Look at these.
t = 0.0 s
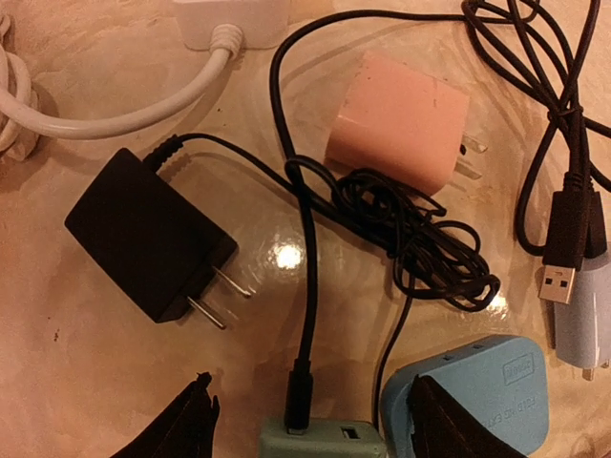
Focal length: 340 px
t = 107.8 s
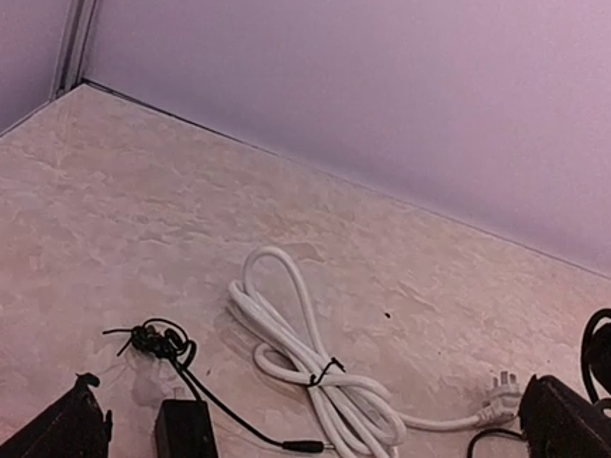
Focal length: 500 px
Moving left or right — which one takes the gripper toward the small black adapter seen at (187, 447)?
Left.
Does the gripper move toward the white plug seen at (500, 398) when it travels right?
Yep.
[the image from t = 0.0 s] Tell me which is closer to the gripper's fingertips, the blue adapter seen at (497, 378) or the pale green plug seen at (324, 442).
The pale green plug.
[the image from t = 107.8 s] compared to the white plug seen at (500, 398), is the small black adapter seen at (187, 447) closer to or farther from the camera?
Closer.
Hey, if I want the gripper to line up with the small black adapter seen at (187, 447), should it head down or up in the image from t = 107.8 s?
Down.
